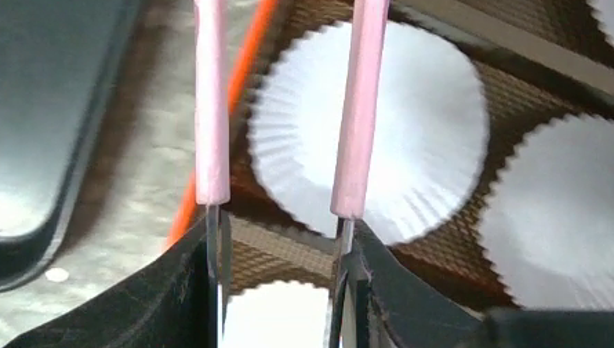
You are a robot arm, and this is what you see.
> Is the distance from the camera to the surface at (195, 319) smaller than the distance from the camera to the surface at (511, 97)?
Yes.
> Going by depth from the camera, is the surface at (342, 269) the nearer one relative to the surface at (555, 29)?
Yes.
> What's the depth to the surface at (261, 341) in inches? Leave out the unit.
10.5
